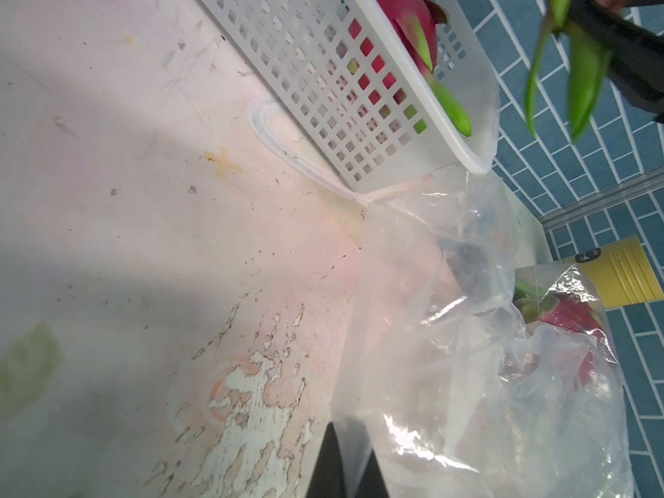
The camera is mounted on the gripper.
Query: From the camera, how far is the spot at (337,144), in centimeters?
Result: The camera is 23.7 cm from the spot at (337,144).
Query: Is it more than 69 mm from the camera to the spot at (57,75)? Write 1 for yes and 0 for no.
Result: 1
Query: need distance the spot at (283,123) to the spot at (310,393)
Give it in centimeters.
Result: About 19.5 cm, straight-line.
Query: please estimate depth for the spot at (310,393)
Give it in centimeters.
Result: 17.1 cm.
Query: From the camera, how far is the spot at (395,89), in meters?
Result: 0.185 m.
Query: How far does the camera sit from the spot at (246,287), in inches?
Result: Looks like 6.7 in.
